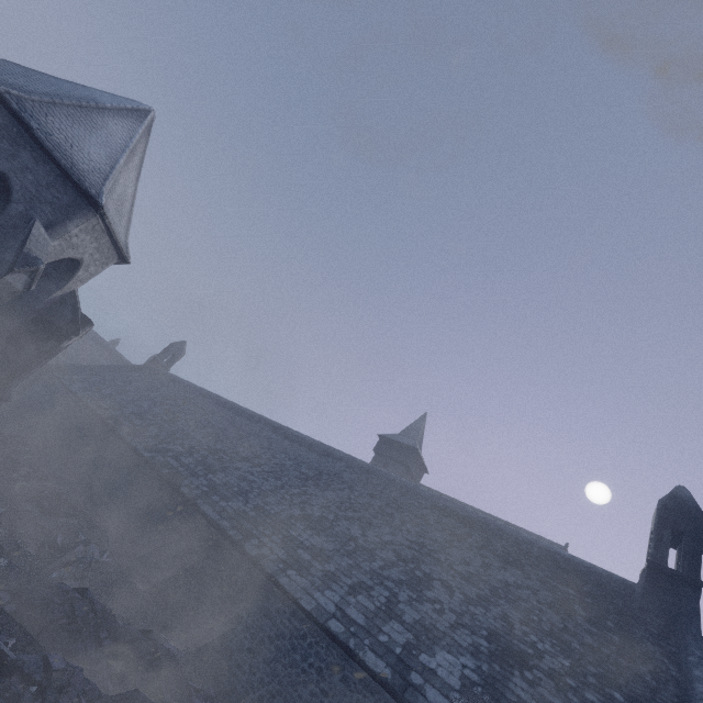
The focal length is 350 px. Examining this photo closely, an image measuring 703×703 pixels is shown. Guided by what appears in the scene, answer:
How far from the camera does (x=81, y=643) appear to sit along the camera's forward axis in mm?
6430

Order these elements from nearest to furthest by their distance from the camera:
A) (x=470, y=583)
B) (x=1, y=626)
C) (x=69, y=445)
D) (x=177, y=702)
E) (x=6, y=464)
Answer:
1. (x=1, y=626)
2. (x=177, y=702)
3. (x=470, y=583)
4. (x=6, y=464)
5. (x=69, y=445)

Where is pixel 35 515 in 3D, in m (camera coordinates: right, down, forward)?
(-9.95, 5.17, 11.07)

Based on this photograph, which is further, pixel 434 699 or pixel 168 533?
pixel 168 533

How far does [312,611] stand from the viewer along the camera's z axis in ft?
30.2

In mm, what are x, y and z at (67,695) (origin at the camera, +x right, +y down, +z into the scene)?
(-4260, 5166, 5273)

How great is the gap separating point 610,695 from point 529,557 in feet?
15.9

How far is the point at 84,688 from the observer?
5703 millimetres

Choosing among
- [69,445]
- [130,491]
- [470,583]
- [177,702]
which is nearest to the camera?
[177,702]

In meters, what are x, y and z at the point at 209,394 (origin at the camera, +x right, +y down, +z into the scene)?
(-12.22, 3.73, 30.20)

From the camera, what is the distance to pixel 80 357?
140 feet

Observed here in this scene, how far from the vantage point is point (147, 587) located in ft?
38.9

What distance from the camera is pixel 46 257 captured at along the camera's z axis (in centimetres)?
912

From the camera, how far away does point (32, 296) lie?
10328mm

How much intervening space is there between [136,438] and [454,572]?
16705mm

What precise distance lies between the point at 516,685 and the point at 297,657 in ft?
16.9

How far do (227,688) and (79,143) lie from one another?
14996 millimetres

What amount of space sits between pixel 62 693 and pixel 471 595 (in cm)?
972

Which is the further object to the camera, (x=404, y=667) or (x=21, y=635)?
(x=404, y=667)

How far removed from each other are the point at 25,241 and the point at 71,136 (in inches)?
131

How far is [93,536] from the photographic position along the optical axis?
41.8 feet

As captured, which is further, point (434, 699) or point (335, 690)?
point (335, 690)

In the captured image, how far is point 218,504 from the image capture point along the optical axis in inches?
534
